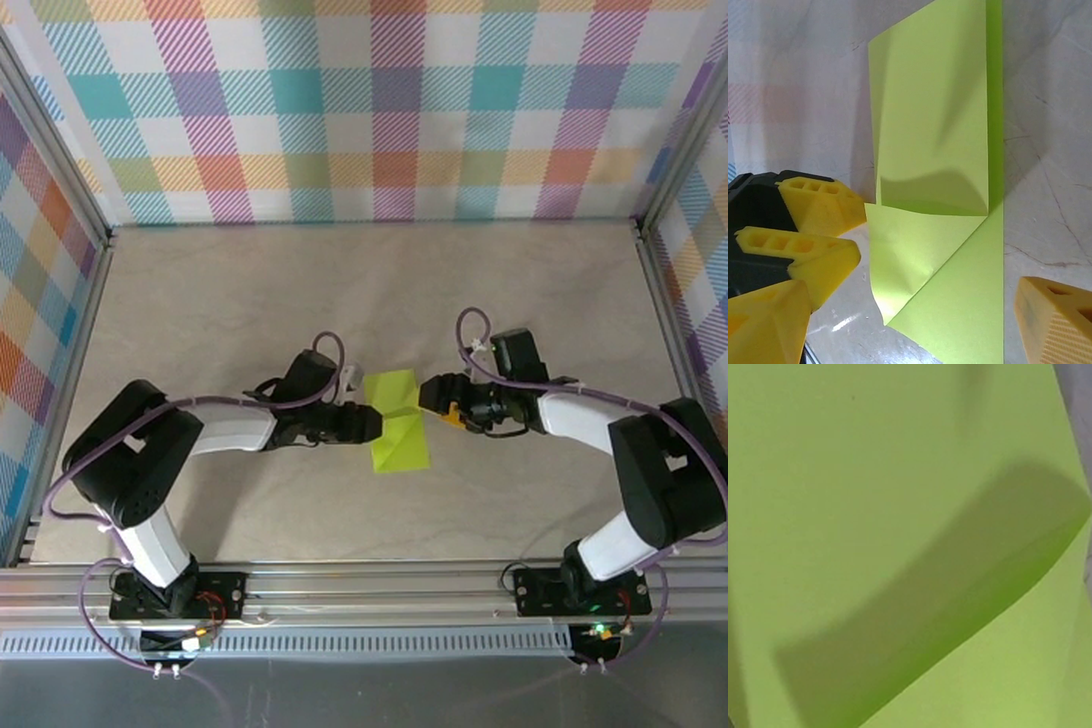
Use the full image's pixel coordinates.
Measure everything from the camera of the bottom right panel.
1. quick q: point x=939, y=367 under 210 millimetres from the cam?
yep
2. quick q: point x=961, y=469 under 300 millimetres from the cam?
yep
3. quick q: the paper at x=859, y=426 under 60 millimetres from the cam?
nope
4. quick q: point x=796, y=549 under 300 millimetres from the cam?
yep
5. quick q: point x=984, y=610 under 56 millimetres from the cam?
nope
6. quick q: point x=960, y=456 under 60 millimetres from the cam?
nope
